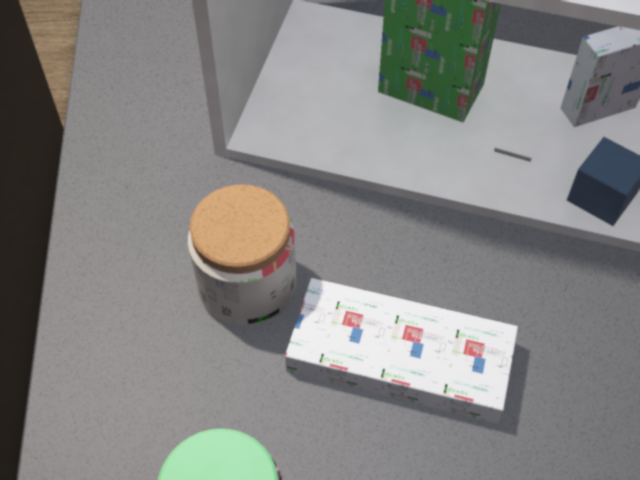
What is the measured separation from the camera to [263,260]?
0.715 m

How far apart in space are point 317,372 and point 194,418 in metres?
0.106

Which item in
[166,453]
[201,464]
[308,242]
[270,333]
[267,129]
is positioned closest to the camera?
[201,464]

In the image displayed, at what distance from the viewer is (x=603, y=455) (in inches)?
28.54

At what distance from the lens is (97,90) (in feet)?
3.098

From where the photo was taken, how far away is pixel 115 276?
81.8 cm

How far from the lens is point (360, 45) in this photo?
0.962m

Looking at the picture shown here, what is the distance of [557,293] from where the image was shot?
0.808 meters

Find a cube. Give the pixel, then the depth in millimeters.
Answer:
(606, 181), 801 millimeters

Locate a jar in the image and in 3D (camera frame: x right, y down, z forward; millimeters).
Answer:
(243,254), at (-60, 11, 716)

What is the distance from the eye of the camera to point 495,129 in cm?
89.8

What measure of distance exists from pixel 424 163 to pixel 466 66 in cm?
9.8

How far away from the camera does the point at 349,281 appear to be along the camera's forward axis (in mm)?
815

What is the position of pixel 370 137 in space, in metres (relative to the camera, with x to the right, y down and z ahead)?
(0.049, -0.099, 0.892)

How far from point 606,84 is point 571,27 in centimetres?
16.1

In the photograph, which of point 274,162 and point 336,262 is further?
point 274,162

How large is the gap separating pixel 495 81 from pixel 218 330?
0.385m

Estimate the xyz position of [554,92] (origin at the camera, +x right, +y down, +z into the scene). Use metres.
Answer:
(0.236, -0.148, 0.925)

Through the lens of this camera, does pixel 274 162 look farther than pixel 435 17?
Yes
